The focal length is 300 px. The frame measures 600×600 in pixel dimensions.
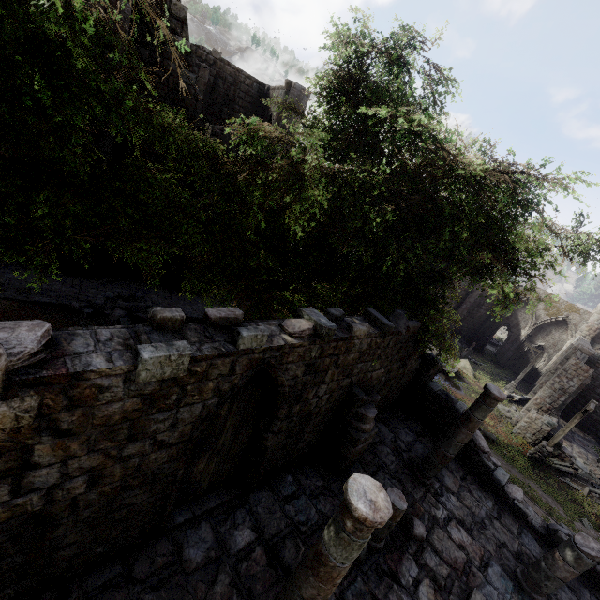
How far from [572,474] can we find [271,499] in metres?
20.2

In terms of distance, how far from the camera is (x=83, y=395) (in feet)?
10.4

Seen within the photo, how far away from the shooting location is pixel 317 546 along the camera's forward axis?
410 cm

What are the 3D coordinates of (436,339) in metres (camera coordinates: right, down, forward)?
(4.17, 1.22, 9.16)

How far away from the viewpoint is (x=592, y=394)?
2467cm

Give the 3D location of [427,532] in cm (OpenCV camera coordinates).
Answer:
(357, 652, 843)

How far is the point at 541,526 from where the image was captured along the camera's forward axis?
1015 centimetres

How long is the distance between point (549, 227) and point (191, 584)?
46.4 feet

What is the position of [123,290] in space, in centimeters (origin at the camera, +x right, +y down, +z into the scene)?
(-888, -49, 1508)

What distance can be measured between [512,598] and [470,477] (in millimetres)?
3655

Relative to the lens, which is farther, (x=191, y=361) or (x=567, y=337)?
(x=567, y=337)

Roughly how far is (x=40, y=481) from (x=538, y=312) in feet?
142

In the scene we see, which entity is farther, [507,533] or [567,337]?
[567,337]

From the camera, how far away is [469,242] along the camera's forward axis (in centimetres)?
726

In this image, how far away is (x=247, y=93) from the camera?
72.9 ft

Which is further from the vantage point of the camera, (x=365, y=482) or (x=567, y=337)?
(x=567, y=337)

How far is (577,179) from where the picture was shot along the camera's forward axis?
621 centimetres

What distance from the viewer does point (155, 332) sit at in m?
3.95

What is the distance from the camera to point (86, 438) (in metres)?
3.50

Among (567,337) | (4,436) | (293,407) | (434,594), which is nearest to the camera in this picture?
(4,436)

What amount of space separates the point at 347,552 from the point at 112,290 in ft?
49.7

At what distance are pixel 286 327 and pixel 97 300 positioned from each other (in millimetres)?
11968

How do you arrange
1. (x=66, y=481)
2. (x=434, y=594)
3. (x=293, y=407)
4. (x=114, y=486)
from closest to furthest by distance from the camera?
(x=66, y=481), (x=114, y=486), (x=293, y=407), (x=434, y=594)
